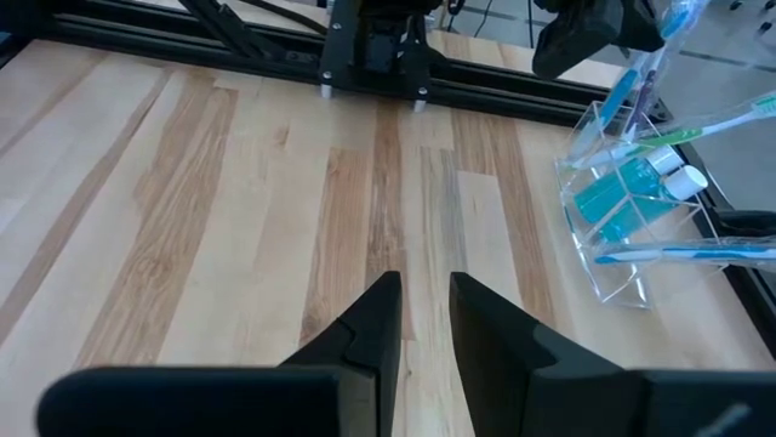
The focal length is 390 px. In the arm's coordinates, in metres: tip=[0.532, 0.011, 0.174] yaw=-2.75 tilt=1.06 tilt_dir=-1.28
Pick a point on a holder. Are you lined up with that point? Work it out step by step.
Holder: pixel (631, 199)
Where the gripper would land if lowered vertically: (354, 430)
Gap right in the image: about 0.219 m
Gap up in the image: about 0.171 m
Image right, in the arm's axes = (cos(yaw), sin(yaw)) = (cos(-2.75), sin(-2.75)) = (-0.924, -0.382)
Image up, in the arm's axes = (-sin(yaw), cos(yaw)) = (0.382, -0.924)
Move = gap right * image right + gap up * image up = 0.219 * (-0.924, -0.382) + 0.171 * (0.382, -0.924) = (-0.137, -0.242) m
Goal = tip + move = (0.532, 0.011) + (-0.137, -0.242) = (0.395, -0.231) m
Distance to move = sqrt((-0.137)^2 + (-0.242)^2) = 0.278 m
Lined up (within 0.02 m)? 0.278 >= 0.02, so no
